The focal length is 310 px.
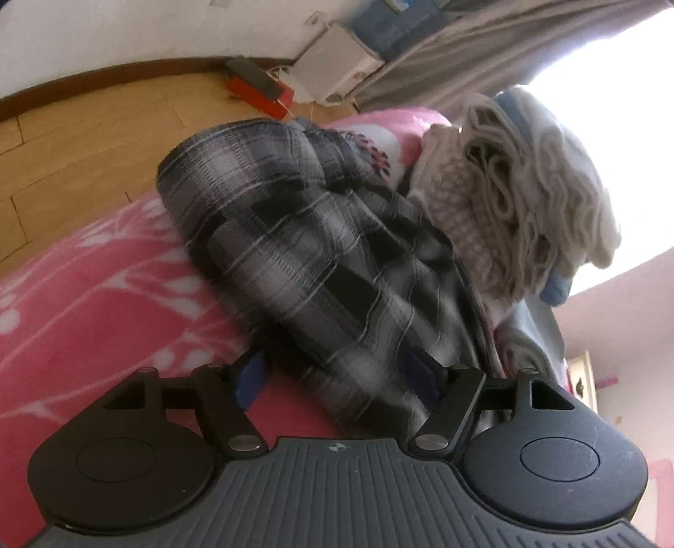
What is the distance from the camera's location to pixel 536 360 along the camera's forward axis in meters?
0.340

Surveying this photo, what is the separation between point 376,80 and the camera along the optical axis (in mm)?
1261

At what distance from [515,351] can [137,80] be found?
106.5 centimetres

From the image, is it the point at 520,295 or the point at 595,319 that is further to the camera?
the point at 595,319

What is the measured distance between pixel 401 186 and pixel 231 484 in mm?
309

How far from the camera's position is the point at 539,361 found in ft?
1.122

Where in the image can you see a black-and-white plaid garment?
[303, 235]

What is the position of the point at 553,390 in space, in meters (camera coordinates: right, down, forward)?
(0.063, 0.032, 0.073)

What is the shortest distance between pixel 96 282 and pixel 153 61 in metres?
0.906

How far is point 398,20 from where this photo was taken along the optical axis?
92.9 centimetres

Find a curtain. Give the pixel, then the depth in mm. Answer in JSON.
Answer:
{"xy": [463, 45], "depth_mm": 1037}

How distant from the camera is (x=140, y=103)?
636 millimetres

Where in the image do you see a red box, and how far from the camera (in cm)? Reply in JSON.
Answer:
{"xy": [266, 104], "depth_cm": 93.4}

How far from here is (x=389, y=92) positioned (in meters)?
1.325

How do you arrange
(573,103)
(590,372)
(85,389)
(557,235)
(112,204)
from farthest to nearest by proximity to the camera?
(590,372) → (573,103) → (112,204) → (557,235) → (85,389)

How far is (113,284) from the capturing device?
0.356 feet

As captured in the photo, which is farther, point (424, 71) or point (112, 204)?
point (424, 71)

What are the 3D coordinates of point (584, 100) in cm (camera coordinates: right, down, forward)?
(111.3, -80.8, 94.0)

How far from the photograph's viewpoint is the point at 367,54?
1032 mm

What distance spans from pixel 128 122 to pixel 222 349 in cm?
79.7

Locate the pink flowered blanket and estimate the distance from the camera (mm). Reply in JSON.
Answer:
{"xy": [84, 302], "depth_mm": 96}
